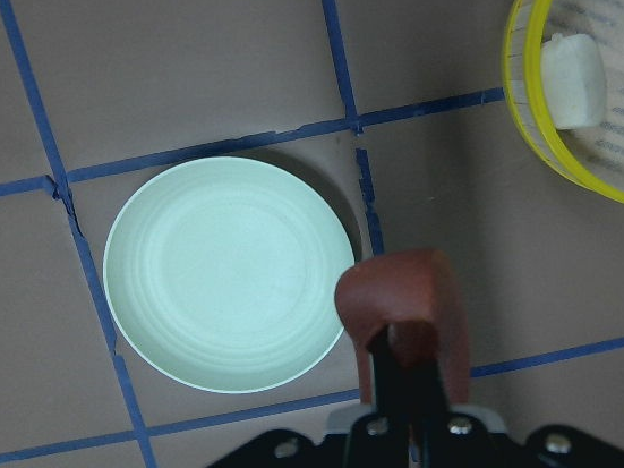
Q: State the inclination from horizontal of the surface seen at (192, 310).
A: approx. 3 degrees
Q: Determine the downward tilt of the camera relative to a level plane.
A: approx. 73 degrees
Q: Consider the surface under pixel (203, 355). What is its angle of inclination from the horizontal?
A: approx. 25 degrees
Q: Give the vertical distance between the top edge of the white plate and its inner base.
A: approx. 20 millimetres
